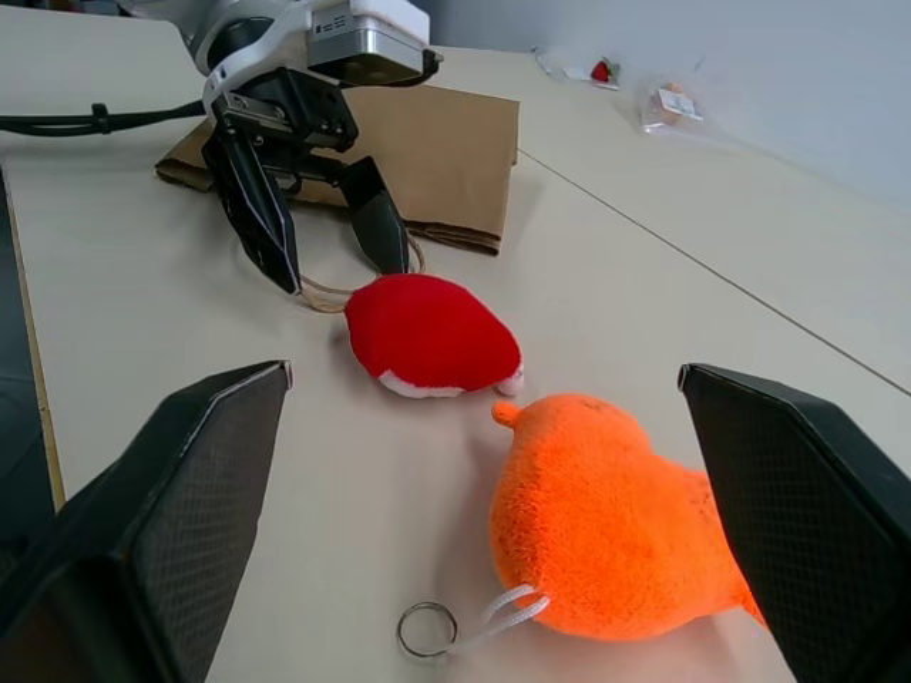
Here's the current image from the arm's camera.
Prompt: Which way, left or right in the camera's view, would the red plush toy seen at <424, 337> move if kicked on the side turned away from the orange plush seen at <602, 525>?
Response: right

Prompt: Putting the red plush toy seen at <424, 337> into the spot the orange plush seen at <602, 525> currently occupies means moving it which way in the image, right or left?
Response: right

